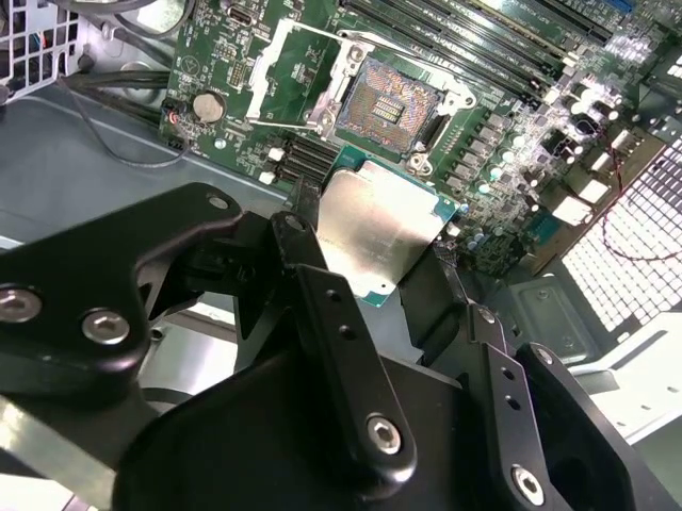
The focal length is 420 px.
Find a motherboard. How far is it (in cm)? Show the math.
Position in the image: (498, 103)
Opposite edges: (166, 138), (643, 138)
Size in pixels = 643 - 166 = 477 px
Actual size ~ 33.1 cm
Depth = focal length * actual size / size in pixels = 420 * 33.1 / 477 = 29.1 cm
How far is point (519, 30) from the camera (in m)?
0.258
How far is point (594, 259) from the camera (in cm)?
28.7
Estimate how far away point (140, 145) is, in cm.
29.6
